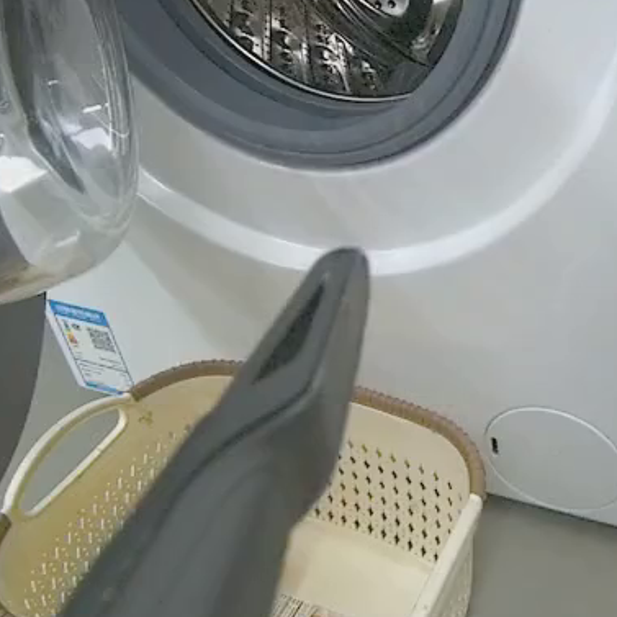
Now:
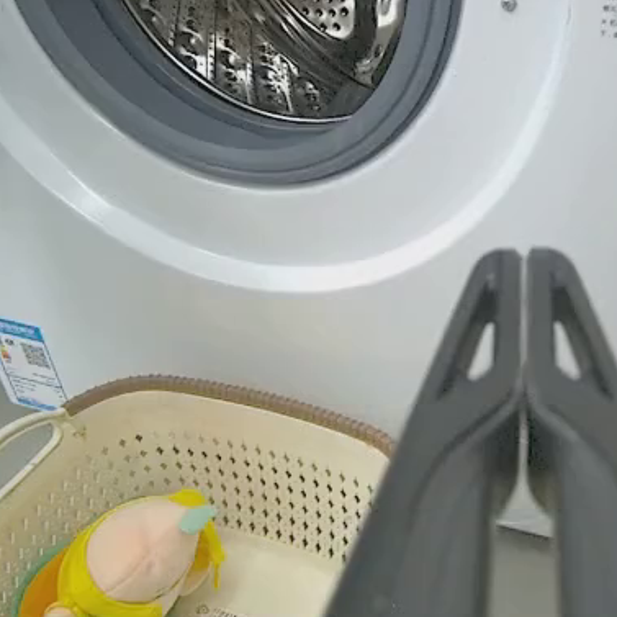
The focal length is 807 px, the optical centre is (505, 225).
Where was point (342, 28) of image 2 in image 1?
[398, 5]
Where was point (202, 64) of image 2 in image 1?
[258, 45]
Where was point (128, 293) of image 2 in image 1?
[190, 279]
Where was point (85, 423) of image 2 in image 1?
[151, 408]
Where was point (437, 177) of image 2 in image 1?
[502, 156]
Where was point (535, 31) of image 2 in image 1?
out of view
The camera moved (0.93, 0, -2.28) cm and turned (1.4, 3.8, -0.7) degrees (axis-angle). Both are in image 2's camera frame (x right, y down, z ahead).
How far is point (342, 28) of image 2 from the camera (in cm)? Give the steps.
Match in image 1: (398, 5)
Lens distortion: small
Without the rotation = (398, 5) rotated by (-1.4, -3.8, 0.7) degrees = (346, 22)
Disparity in y = 22 - 28 = -6 px, too small to triangulate
Estimated depth ≈ 90.5 cm
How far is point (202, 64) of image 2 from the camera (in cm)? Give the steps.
Match in image 1: (258, 45)
Lens distortion: small
Without the rotation = (258, 45) rotated by (-1.4, -3.8, 0.7) degrees = (202, 58)
Disparity in y = 58 - 64 = -6 px, too small to triangulate
Estimated depth ≈ 62.9 cm
